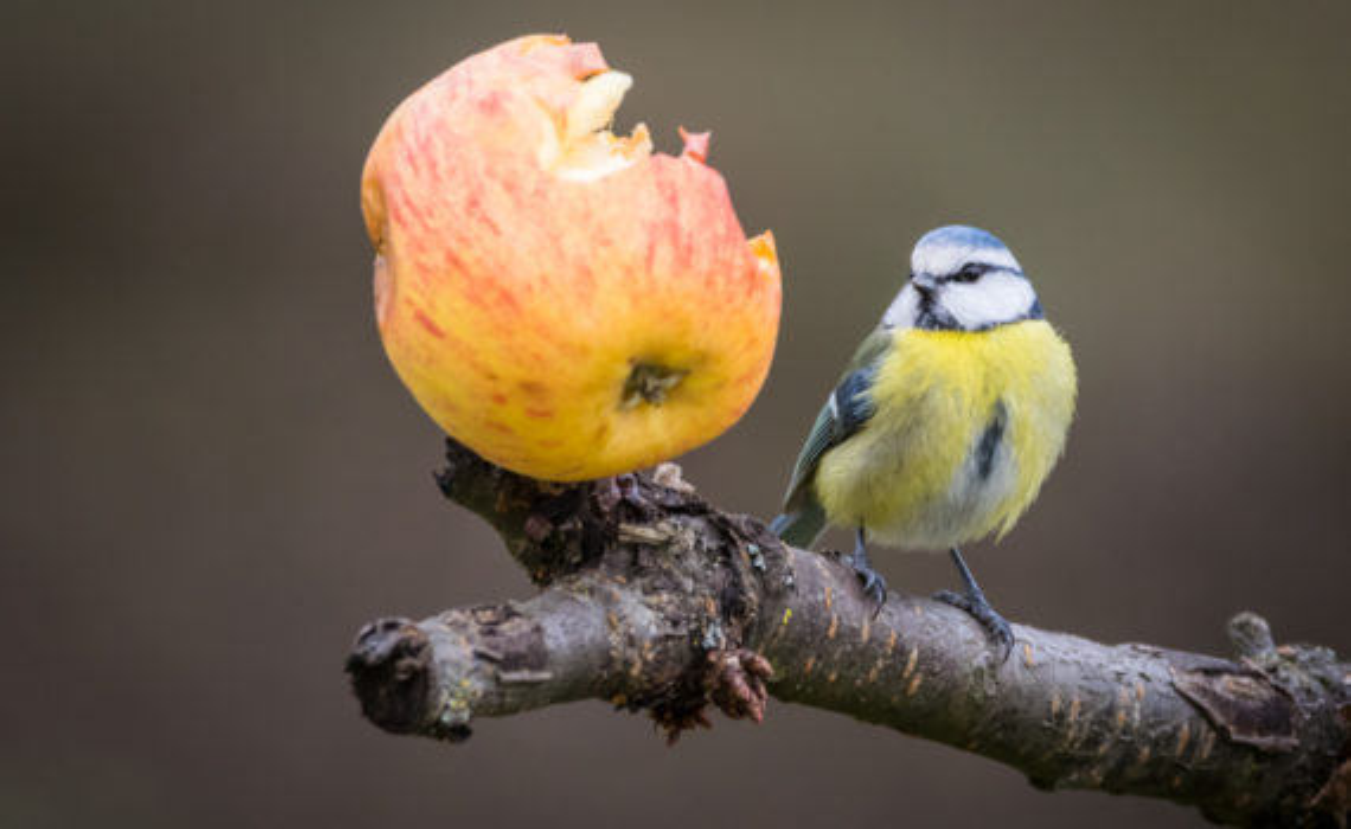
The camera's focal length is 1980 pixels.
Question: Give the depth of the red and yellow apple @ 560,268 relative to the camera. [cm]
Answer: Roughly 33.2cm.

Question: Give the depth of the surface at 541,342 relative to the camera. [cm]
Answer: Roughly 33.3cm.

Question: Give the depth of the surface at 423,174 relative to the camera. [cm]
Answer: Roughly 33.9cm.

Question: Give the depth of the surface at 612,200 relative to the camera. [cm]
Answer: Roughly 33.5cm.

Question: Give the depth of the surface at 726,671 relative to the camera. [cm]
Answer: Roughly 37.1cm.

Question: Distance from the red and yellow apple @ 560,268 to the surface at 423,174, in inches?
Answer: Estimated: 1.2in.

